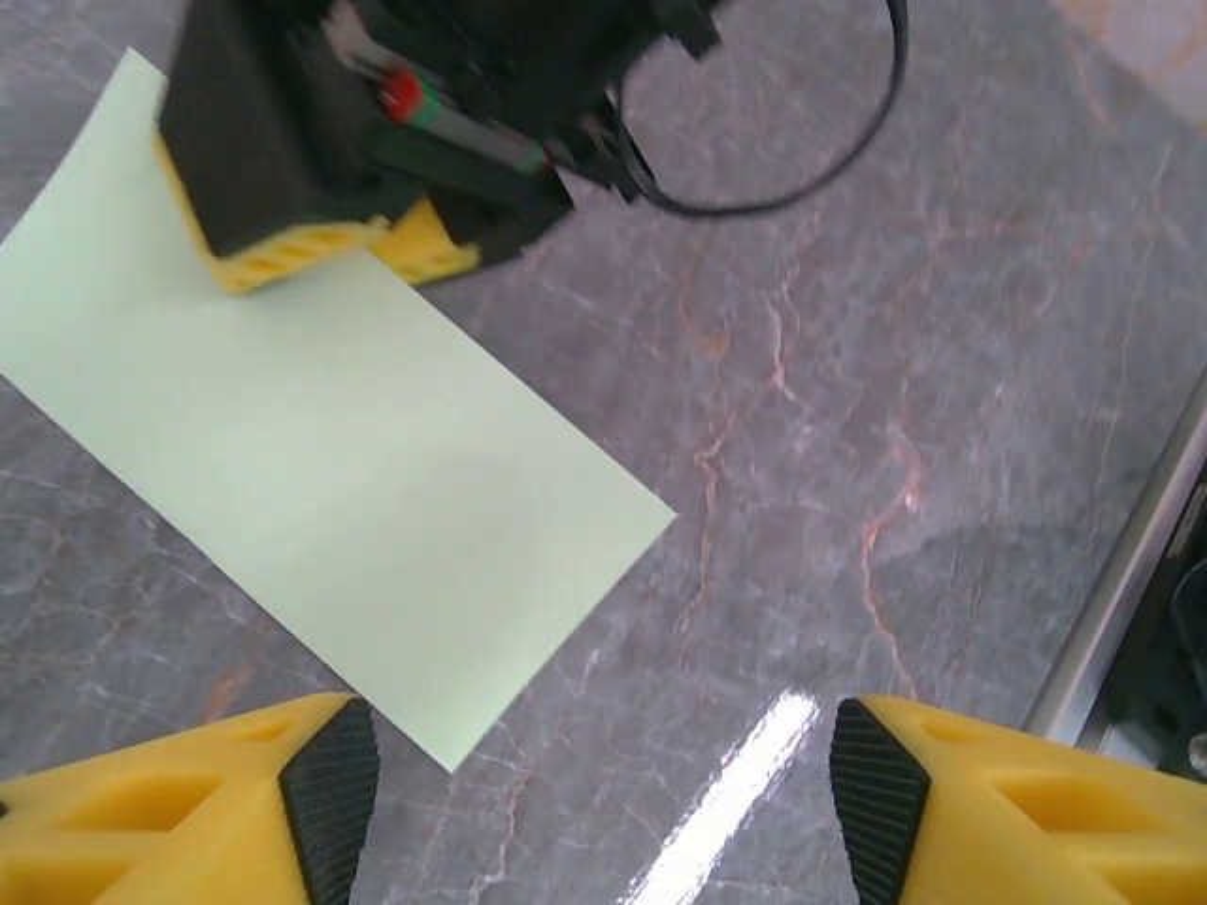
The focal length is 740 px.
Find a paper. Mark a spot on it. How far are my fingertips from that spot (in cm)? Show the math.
Where the fingertips would meet: pixel (603, 728), depth ≈ 9.4 cm
Paper: pixel (429, 526), depth ≈ 22.3 cm
Forward = object depth - fingertip depth = 22.3 - 9.4 = 12.9 cm
Right of the fingertips ≈ -5.1 cm
Down from the fingertips ≈ -1.3 cm
Total distance = √(forward² + right² + down²) = √(12.9² + (-5.1)² + (-1.3)²) = 13.9 cm
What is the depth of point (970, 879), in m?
0.061
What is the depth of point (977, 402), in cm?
29.9
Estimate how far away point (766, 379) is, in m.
0.275
